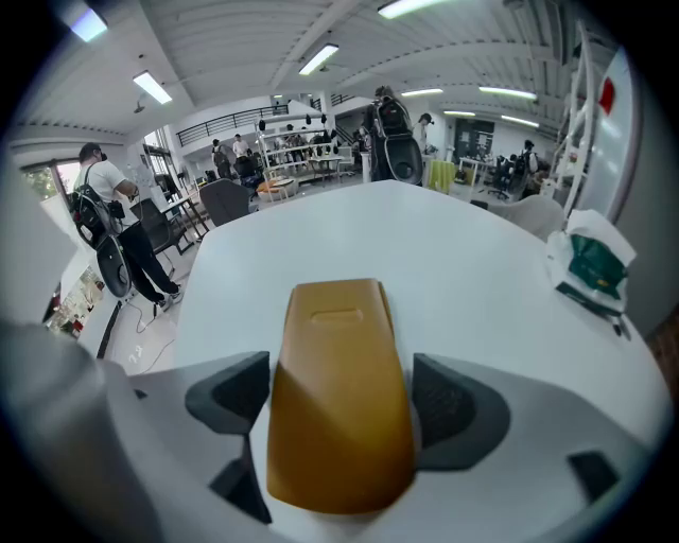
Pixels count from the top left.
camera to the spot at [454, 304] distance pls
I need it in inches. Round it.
From the viewpoint of this photo, the spot at [454, 304] is 6 inches away.
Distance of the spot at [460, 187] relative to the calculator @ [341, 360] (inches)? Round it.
The actual distance between the calculator @ [341, 360] and the spot at [460, 187] is close to 195 inches.
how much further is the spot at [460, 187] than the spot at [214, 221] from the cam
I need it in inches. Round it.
The spot at [460, 187] is farther from the camera than the spot at [214, 221] by 79 inches.
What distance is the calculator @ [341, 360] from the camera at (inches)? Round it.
Seen from the camera, the calculator @ [341, 360] lies at a depth of 3 inches.
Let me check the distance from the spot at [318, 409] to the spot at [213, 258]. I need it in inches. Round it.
The 3D distance between the spot at [318, 409] and the spot at [213, 258] comes to 12 inches.
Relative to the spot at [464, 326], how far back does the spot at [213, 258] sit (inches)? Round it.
Behind the spot at [464, 326], at a greater camera distance, sits the spot at [213, 258], by 5 inches.
